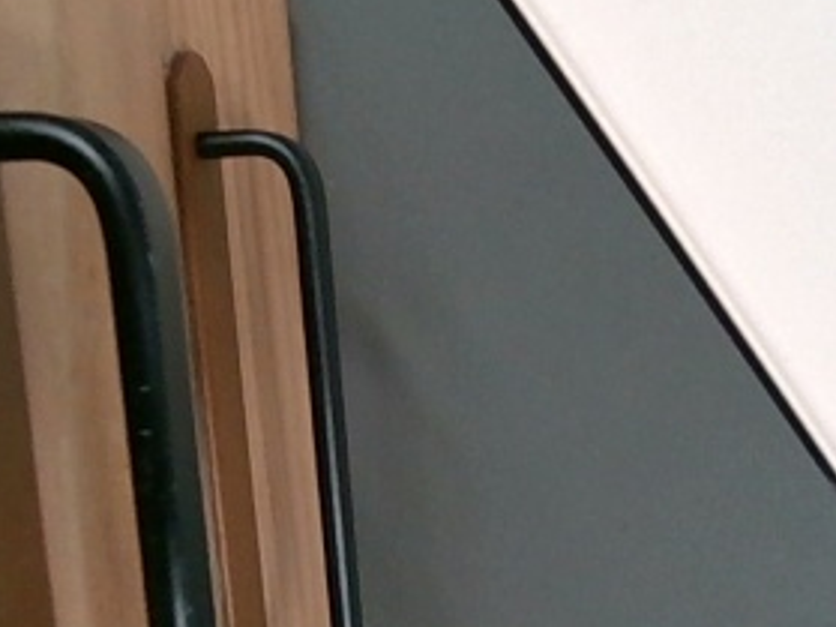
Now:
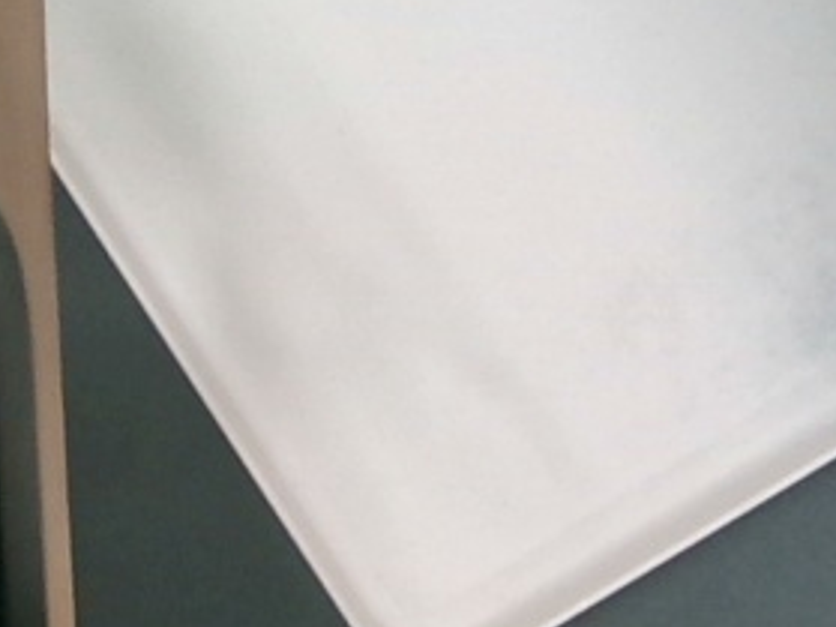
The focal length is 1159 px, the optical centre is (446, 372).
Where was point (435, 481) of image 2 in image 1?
out of view
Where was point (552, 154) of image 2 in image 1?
out of view
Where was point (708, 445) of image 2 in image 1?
out of view
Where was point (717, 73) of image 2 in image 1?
out of view
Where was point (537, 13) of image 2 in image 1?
out of view
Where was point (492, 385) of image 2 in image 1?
out of view
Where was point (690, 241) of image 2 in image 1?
out of view
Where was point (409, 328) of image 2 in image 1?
out of view
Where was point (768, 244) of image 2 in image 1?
out of view
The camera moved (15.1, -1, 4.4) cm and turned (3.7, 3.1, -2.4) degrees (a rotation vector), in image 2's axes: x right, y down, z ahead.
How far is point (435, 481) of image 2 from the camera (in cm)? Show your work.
In image 1: out of view, so can't triangulate
Depth ≈ 38.3 cm
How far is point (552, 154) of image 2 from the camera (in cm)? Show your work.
In image 1: out of view, so can't triangulate
Depth ≈ 37.0 cm
